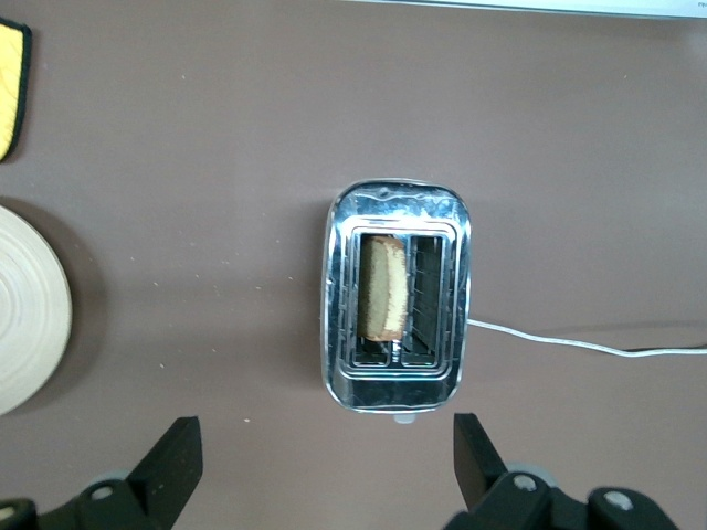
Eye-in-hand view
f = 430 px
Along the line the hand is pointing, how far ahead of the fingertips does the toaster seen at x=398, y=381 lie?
10.7 in.
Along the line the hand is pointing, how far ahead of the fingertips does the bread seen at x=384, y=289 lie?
10.7 in.
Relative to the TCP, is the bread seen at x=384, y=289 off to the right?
Yep.
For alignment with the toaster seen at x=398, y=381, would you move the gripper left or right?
Right.
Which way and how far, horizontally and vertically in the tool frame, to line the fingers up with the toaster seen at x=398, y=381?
Right: 2.3 in, down: 3.6 in.
